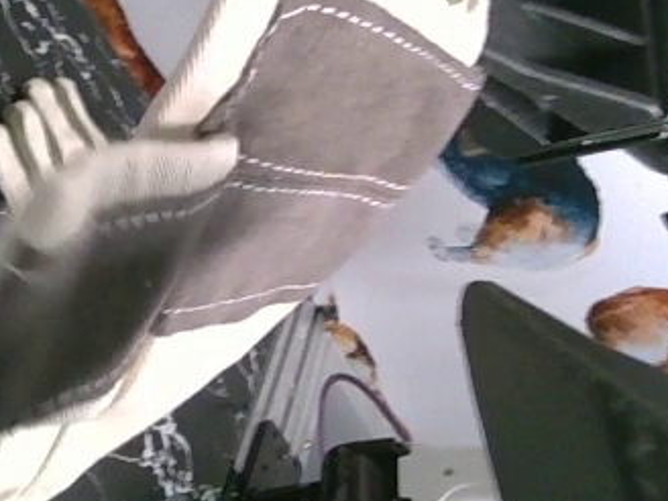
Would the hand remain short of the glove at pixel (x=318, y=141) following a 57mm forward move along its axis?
no

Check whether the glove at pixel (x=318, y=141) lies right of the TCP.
yes

